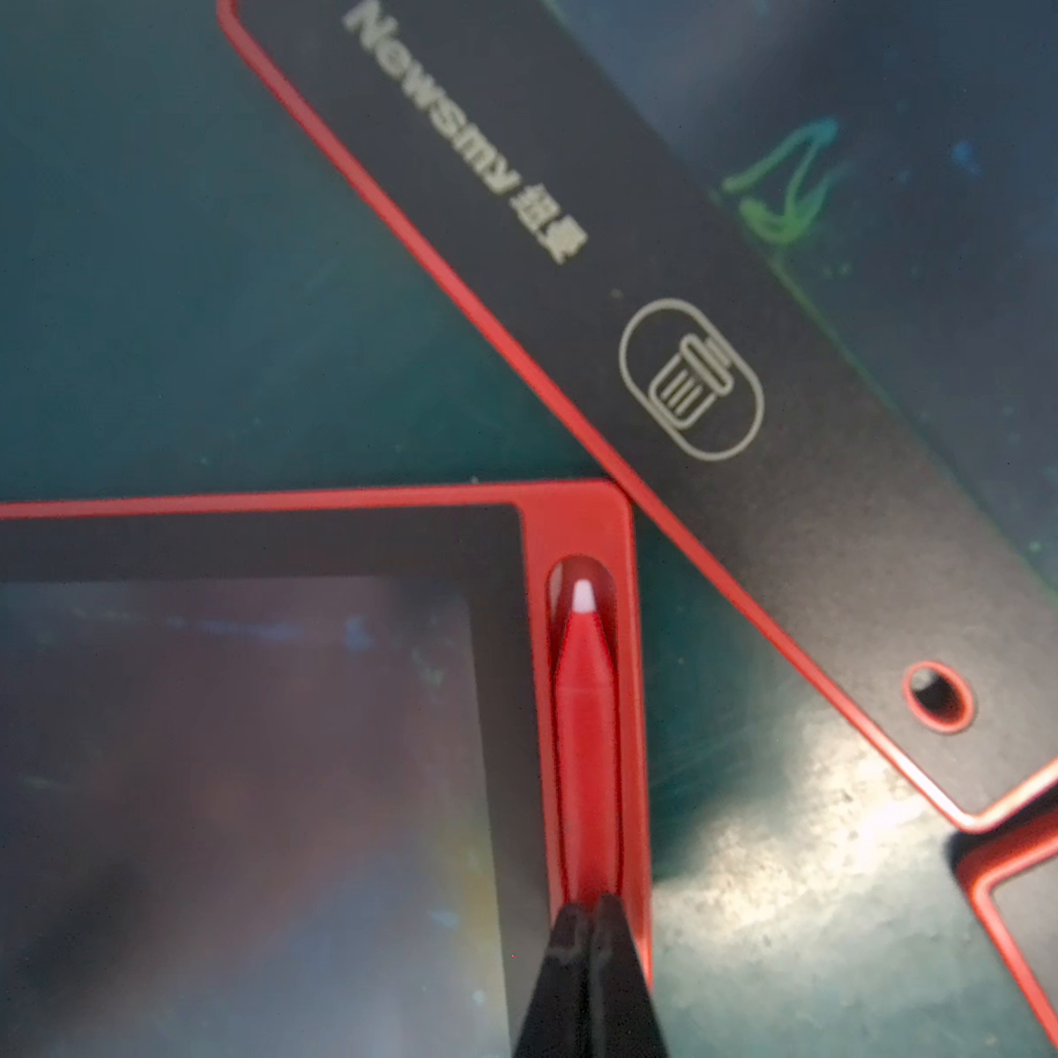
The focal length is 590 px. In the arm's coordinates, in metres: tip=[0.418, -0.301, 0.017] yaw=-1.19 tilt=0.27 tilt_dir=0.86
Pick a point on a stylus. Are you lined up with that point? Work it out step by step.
Stylus: pixel (585, 685)
Going straight down, the gripper lands at: (591, 903)
Error right in the picture ≈ 0.000 m
Error up in the picture ≈ 0.037 m
Picture right, in the arm's axes = (cos(yaw), sin(yaw)) = (cos(-1.19), sin(-1.19)) = (0.372, -0.928)
Picture up, in the arm's axes = (-sin(yaw), cos(yaw)) = (0.928, 0.372)
Move = error right · picture right + error up · picture up = 0.000 · (0.372, -0.928) + 0.037 · (0.928, 0.372) = (0.034, 0.014) m
Goal = tip + move = (0.418, -0.301) + (0.034, 0.014) = (0.452, -0.287) m
Distance to move = √(0.034² + 0.014²) = 0.037 m
Lined up (within 0.02 m)? 0.037 ≥ 0.02, so no
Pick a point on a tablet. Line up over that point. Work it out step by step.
Tablet: pixel (156, 777)
Going straight down, the gripper lands at: (591, 903)
Error right in the picture ≈ -0.075 m
Error up in the picture ≈ 0.016 m
Picture right, in the arm's axes = (cos(yaw), sin(yaw)) = (cos(-1.19), sin(-1.19)) = (0.372, -0.928)
Picture up, in the arm's axes = (-sin(yaw), cos(yaw)) = (0.928, 0.372)
Move = error right · picture right + error up · picture up = -0.075 · (0.372, -0.928) + 0.016 · (0.928, 0.372) = (-0.013, 0.076) m
Goal = tip + move = (0.418, -0.301) + (-0.013, 0.076) = (0.405, -0.225) m
Distance to move = √((-0.013)² + 0.076²) = 0.077 m
Lined up before moving (within 0.02 m)? 0.077 ≥ 0.02, so no
